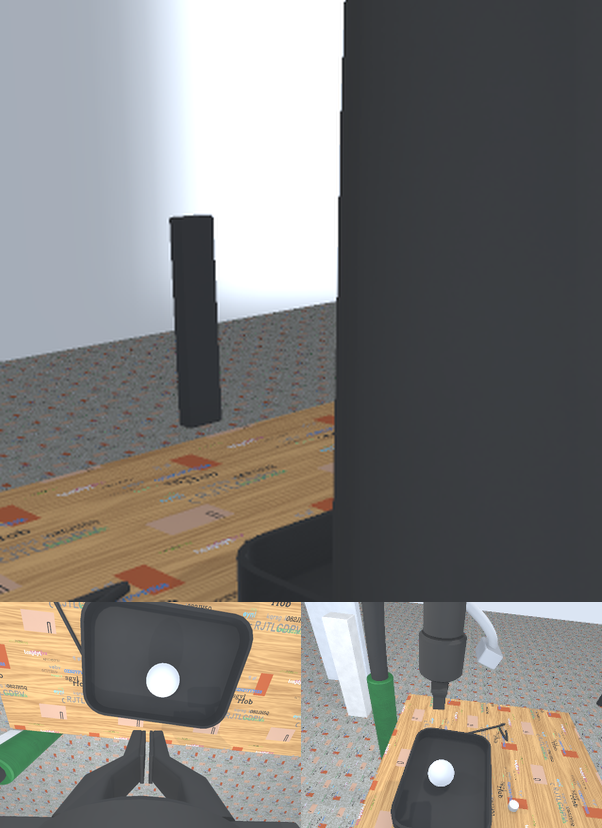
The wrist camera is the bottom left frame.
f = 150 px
Could you check if the ball near [162, 680] is closer to the camera than 13 in?
A: Yes B: No

A

Check whether the distance from the camera to the tray near [152, 641] exceeds 7 in.
A: No B: Yes

B

Estimate the real-world distance between the tray near [152, 641] and the ball near [162, 680].
A: 11.1 in B: 6.0 in C: 3.2 in D: 1.7 in

C

